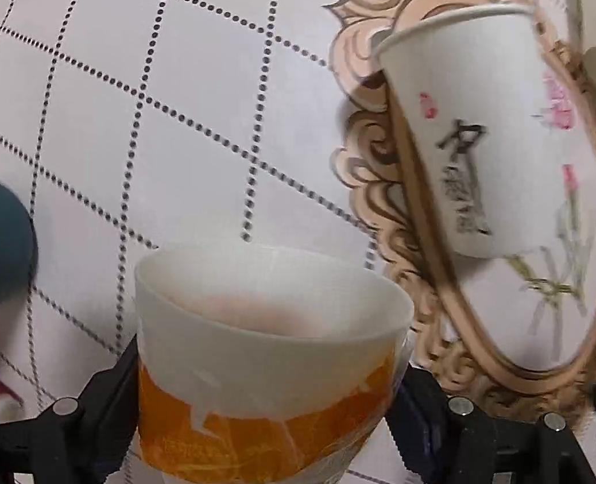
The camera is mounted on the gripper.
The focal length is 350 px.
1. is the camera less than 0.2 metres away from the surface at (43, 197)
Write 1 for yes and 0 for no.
1
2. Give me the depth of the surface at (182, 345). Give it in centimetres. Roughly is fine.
Approximately 7 centimetres.
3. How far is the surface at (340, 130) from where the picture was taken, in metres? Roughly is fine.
Approximately 0.15 metres.
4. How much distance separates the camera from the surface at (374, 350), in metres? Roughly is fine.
Approximately 0.07 metres.
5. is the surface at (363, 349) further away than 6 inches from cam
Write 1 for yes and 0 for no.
0
